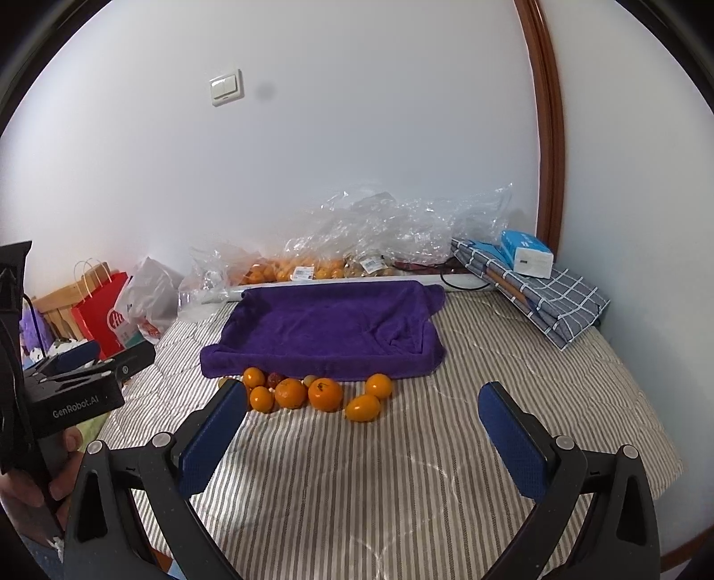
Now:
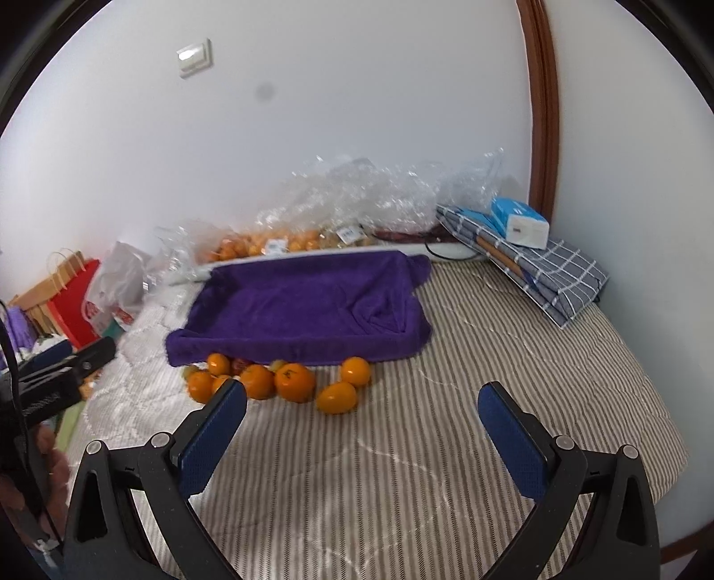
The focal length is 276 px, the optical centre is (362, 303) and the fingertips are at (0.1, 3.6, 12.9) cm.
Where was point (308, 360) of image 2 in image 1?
[336, 376]
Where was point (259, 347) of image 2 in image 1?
[292, 364]
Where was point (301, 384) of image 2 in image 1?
[331, 396]
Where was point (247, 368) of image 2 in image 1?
[281, 381]
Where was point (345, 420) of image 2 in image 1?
[369, 427]
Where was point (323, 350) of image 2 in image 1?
[350, 368]
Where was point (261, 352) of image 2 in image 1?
[294, 368]
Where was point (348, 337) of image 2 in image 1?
[372, 356]
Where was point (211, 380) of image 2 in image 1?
[249, 391]
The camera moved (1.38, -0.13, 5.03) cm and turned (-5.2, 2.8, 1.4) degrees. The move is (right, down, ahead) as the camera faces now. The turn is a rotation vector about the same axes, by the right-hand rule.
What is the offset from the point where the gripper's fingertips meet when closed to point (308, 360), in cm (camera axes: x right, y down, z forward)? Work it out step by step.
Match in image 1: (336, 376)
Lens distortion: too large to triangulate
Depth by eye ~ 32.2 cm
Right of the camera ~ -6.5 cm
Down from the camera ~ 6.9 cm
Offset = (right, down, depth) - fingertips = (-6.5, 6.9, 32.2) - (0.1, 3.6, 12.9) = (-6.6, 3.3, 19.3) cm
If I closed now, would that point be between the fingertips? no
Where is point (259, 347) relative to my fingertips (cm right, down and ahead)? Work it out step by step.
Match in image 1: (292, 364)
Lens distortion: too large to triangulate
Depth by eye ~ 31.7 cm
Right of the camera ~ -12.6 cm
Down from the camera ~ 5.4 cm
Offset = (right, down, depth) - fingertips = (-12.6, 5.4, 31.7) - (0.1, 3.6, 12.9) = (-12.7, 1.8, 18.8) cm
If I closed now, would that point be between the fingertips? no
